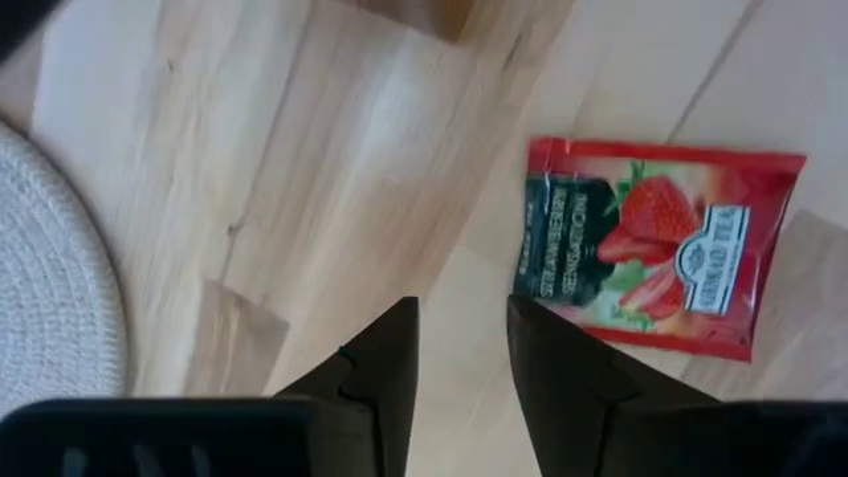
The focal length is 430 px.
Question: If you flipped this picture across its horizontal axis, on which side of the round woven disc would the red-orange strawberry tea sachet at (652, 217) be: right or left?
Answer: right

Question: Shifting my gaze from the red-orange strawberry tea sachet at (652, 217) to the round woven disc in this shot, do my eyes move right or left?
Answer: left

